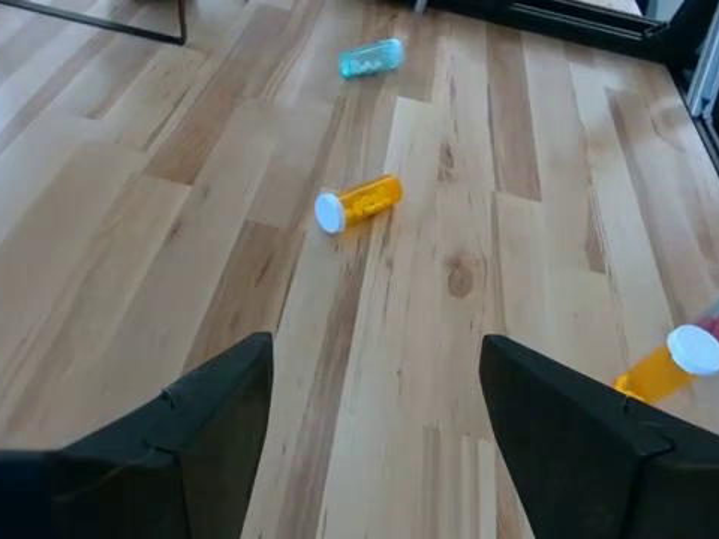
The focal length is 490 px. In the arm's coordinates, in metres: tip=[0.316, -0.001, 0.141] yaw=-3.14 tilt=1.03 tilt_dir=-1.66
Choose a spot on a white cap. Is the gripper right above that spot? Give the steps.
White cap: pixel (695, 349)
Going straight down, the gripper lands at: (316, 518)
Gap right in the image ≈ 0.189 m
Gap up in the image ≈ 0.072 m
Image right, in the arm's axes = (cos(yaw), sin(yaw)) = (cos(-3.14), sin(-3.14)) = (-1.000, -0.002)
Image up, in the arm's axes = (-sin(yaw), cos(yaw)) = (0.002, -1.000)
Move = gap right · image right + gap up · image up = 0.189 · (-1.000, -0.002) + 0.072 · (0.002, -1.000) = (-0.189, -0.072) m
New position = tip + move = (0.316, -0.001) + (-0.189, -0.072) = (0.127, -0.073) m
Distance to move = √((-0.189)² + (-0.072)²) = 0.202 m
Lined up (within 0.02 m)? 0.202 ≥ 0.02, so no
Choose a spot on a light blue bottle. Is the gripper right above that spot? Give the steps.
Light blue bottle: pixel (370, 59)
Going straight down, the gripper lands at: (316, 518)
Gap right in the image ≈ 0.036 m
Gap up in the image ≈ 0.396 m
Image right, in the arm's axes = (cos(yaw), sin(yaw)) = (cos(-3.14), sin(-3.14)) = (-1.000, -0.002)
Image up, in the arm's axes = (-sin(yaw), cos(yaw)) = (0.002, -1.000)
Move = gap right · image right + gap up · image up = 0.036 · (-1.000, -0.002) + 0.396 · (0.002, -1.000) = (-0.035, -0.396) m
New position = tip + move = (0.316, -0.001) + (-0.035, -0.396) = (0.281, -0.397) m
Distance to move = √((-0.035)² + (-0.396)²) = 0.398 m
Lined up (within 0.02 m)? 0.398 ≥ 0.02, so no
